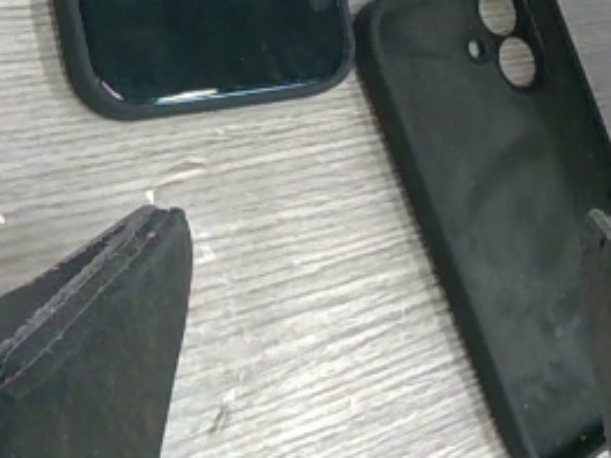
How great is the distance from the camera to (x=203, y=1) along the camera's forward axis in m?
0.224

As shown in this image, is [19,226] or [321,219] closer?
[19,226]

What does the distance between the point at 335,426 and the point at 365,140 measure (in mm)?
77

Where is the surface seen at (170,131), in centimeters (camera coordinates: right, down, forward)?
(-3.3, -2.5, 22.9)

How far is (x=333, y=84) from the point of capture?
0.239m

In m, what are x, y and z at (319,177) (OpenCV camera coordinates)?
(0.004, -0.014, 0.248)

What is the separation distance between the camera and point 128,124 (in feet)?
0.736

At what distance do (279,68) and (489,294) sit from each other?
0.092 meters

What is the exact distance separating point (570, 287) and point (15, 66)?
0.573ft

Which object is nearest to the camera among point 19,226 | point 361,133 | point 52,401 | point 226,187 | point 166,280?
point 52,401

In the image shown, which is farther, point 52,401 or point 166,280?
point 166,280

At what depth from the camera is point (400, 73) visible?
0.257 m

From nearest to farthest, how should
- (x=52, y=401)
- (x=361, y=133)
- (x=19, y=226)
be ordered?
(x=52, y=401) < (x=19, y=226) < (x=361, y=133)

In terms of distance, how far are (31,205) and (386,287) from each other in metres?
0.097

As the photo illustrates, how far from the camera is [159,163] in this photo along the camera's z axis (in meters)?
0.227

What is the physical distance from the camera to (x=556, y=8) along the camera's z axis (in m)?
0.290

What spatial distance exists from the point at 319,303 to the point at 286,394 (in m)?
0.024

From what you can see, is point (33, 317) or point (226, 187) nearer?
point (33, 317)

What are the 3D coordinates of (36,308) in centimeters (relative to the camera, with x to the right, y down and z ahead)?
(-3.0, 0.8, 10.7)

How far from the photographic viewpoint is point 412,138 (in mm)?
256

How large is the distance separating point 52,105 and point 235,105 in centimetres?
4.3

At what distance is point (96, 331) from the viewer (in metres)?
0.110

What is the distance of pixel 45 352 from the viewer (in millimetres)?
95
